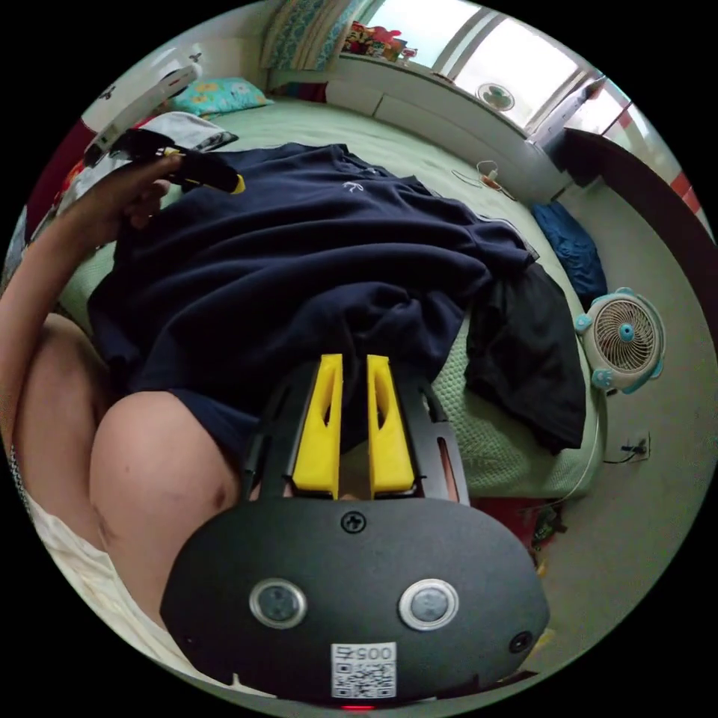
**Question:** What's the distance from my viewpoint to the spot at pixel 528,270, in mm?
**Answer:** 267 mm

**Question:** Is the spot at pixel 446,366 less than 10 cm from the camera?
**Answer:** No

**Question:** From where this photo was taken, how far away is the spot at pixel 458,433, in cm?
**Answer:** 18.5 cm

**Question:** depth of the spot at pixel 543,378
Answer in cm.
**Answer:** 21.2 cm

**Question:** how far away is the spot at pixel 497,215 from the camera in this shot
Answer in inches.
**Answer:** 17.9 in

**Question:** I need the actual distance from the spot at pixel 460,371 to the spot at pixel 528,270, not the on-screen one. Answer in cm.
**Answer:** 25.8 cm

